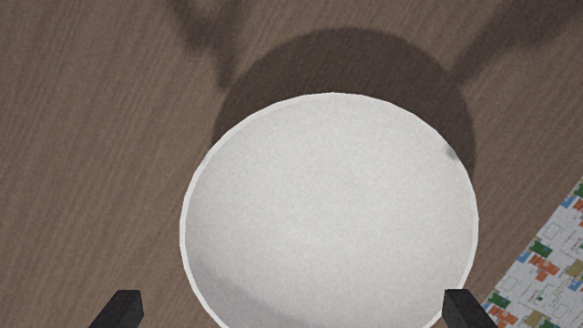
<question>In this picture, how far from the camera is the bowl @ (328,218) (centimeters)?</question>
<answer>27.8</answer>
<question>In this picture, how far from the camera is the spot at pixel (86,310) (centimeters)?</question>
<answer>30.2</answer>
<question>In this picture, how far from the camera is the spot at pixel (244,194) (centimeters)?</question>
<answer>26.2</answer>
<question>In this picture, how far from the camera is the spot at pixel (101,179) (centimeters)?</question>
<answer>27.3</answer>
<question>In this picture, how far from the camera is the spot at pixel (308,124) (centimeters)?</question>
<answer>24.2</answer>
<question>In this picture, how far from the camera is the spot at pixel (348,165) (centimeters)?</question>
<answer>26.7</answer>
